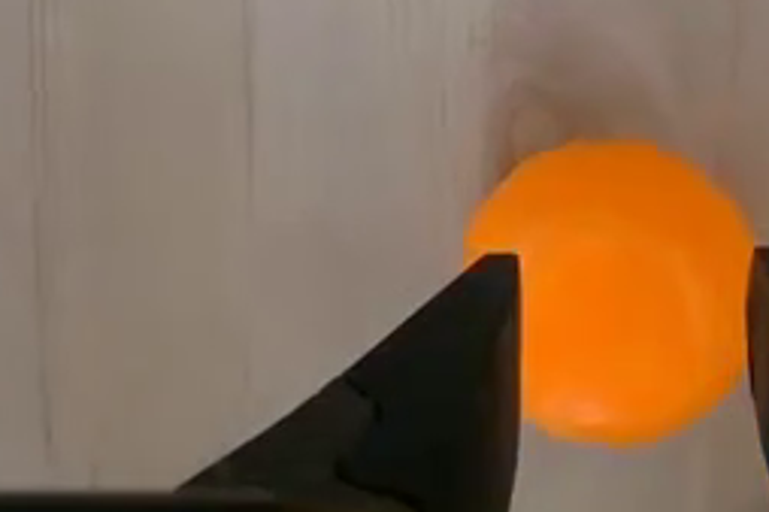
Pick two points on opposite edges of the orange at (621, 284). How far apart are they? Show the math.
Actual span: about 5.2 cm
Endpoints: (571, 140), (674, 435)
Span in the image = sqrt((674 - 571)^2 + (435 - 140)^2) = 312 px
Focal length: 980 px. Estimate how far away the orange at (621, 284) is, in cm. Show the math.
Distance from the camera = focal length * actual span / span in the image = 980 * 5.2 / 312 = 16.3 cm
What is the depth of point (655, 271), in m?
0.15
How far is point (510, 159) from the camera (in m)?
0.19
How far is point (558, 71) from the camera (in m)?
0.19
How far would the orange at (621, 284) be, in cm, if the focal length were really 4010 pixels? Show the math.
Distance from the camera = focal length * actual span / span in the image = 4010 * 5.2 / 312 = 66.8 cm
